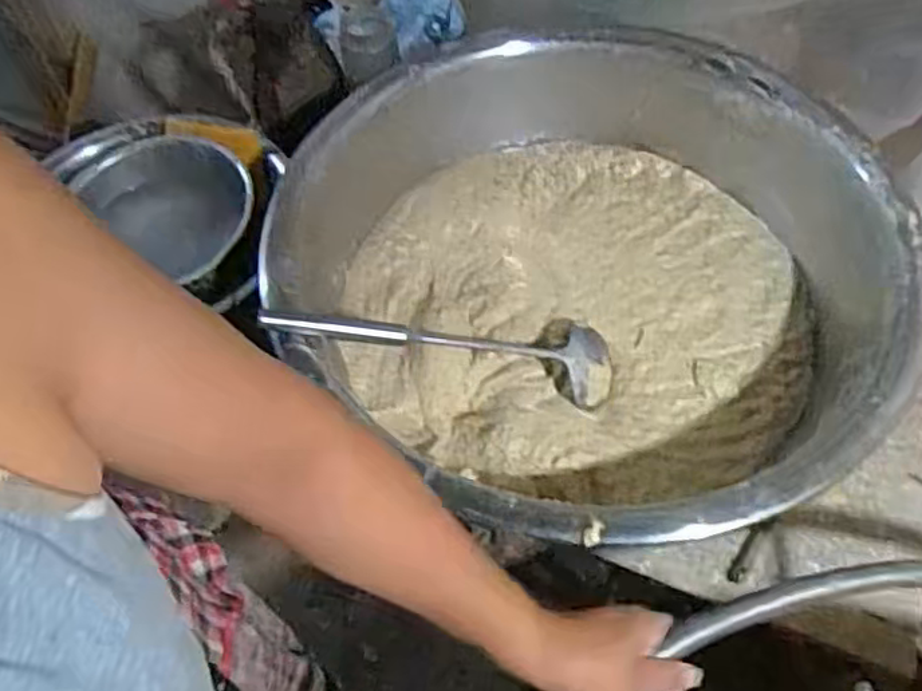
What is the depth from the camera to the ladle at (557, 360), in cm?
74.7
